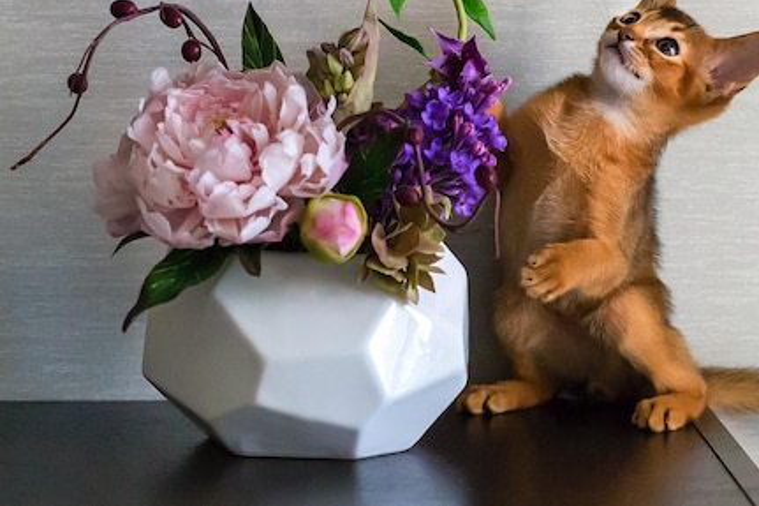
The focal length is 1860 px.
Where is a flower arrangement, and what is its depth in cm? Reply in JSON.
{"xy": [309, 126], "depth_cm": 96.8}
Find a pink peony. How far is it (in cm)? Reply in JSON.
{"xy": [221, 157], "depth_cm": 94.7}
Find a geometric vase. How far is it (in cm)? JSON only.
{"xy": [309, 357], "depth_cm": 97.5}
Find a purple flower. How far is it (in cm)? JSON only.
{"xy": [446, 133], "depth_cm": 101.9}
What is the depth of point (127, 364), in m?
1.19
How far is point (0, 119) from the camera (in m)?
1.18
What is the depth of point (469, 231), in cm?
119.1
